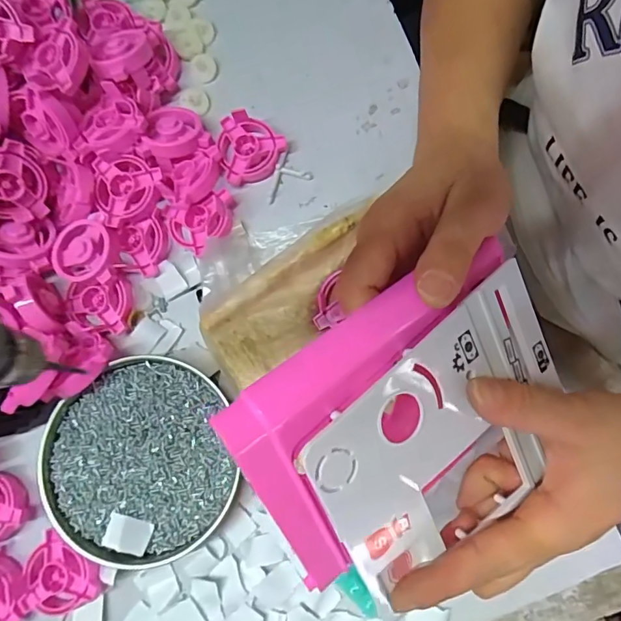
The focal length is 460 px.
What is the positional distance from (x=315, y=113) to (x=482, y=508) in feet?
1.04

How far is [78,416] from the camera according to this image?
34.6 centimetres

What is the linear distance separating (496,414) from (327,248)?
168mm

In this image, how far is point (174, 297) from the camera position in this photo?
367mm

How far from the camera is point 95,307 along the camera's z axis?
0.36 metres

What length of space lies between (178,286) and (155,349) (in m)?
0.05

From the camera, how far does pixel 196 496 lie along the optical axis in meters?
0.34

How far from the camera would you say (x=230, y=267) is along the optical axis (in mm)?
355

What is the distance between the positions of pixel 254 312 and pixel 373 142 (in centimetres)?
17.1

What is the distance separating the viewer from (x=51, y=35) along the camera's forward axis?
0.35 metres

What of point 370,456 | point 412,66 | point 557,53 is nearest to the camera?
point 370,456

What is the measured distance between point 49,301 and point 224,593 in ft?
0.80

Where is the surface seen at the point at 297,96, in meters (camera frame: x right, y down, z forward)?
(-0.010, -0.181, 0.387)

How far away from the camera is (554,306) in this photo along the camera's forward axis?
39.6 cm

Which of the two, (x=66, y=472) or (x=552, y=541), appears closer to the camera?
(x=552, y=541)

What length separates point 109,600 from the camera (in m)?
0.34

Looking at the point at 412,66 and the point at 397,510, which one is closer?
the point at 397,510

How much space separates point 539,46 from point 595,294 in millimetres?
196

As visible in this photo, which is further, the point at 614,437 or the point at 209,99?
the point at 209,99

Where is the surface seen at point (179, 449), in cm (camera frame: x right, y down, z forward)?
(-9.3, 10.1, 34.7)

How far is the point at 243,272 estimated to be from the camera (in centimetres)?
35.5

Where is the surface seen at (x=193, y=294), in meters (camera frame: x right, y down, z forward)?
(-0.089, -0.013, 0.367)

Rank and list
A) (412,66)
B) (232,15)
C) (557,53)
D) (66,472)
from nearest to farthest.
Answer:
(557,53) < (66,472) < (412,66) < (232,15)
